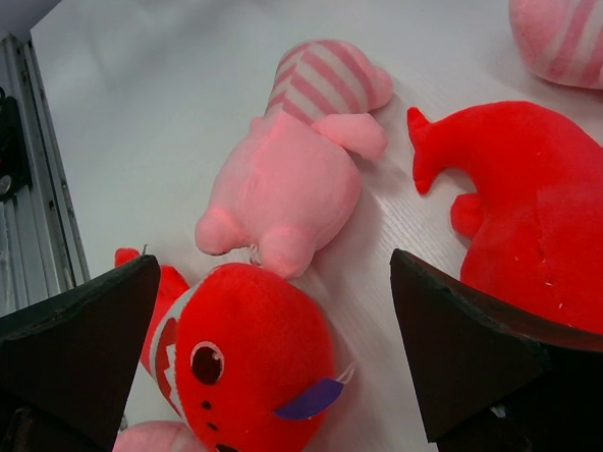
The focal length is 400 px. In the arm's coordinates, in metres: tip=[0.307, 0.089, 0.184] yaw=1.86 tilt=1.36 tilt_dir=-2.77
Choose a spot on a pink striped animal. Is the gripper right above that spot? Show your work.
Pink striped animal: pixel (285, 167)
Where the gripper would land: (366, 333)
Error right in the picture ≈ -0.030 m
Error up in the picture ≈ 0.101 m
Picture right, in the arm's axes = (cos(yaw), sin(yaw)) = (cos(1.86), sin(1.86)) = (-0.285, 0.958)
Picture up, in the arm's axes = (-sin(yaw), cos(yaw)) = (-0.958, -0.285)
Move = error right × picture right + error up × picture up = -0.030 × (-0.285, 0.958) + 0.101 × (-0.958, -0.285) = (-0.088, -0.058) m
Goal = tip + move = (0.307, 0.089) + (-0.088, -0.058) = (0.219, 0.031) m
Distance to move = √((-0.088)² + (-0.058)²) = 0.105 m
Lined up (within 0.02 m)? 0.105 ≥ 0.02, so no
